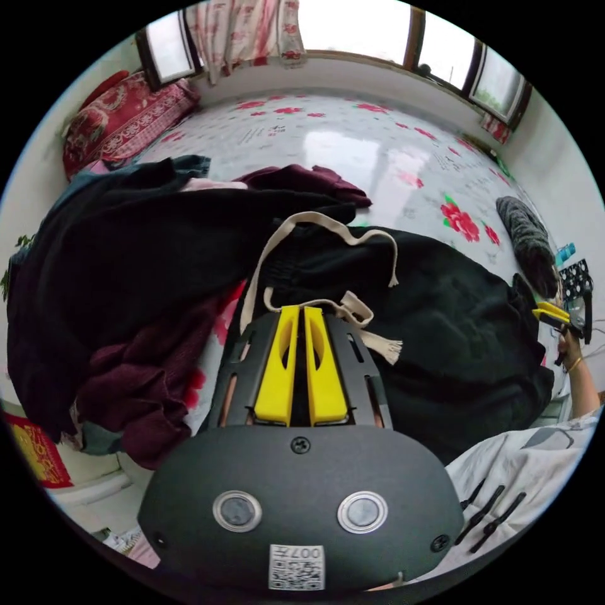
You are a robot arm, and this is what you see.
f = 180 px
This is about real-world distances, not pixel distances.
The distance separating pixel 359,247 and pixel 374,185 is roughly 27.1 centimetres.
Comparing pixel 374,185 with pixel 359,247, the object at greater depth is pixel 374,185.
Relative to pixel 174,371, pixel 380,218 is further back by 14.6 centimetres.
